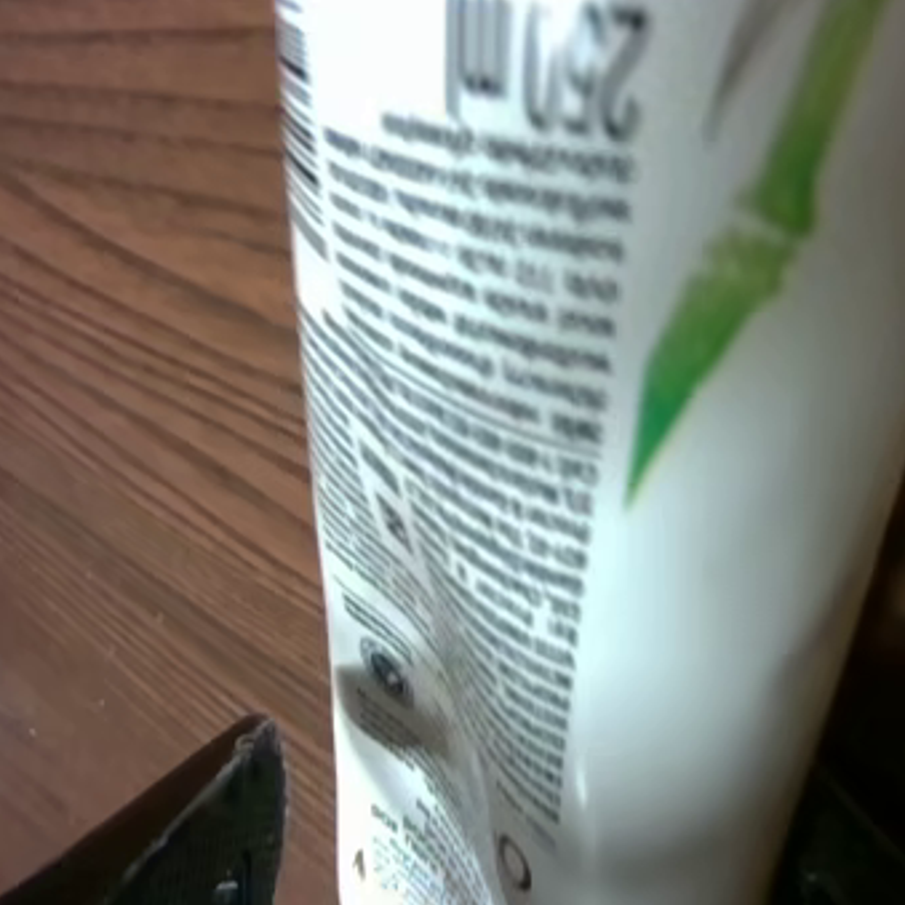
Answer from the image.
Getting the fingertips onto the tube near <585, 372> requires moving 4 millimetres to the right, 53 millimetres up and 21 millimetres back.
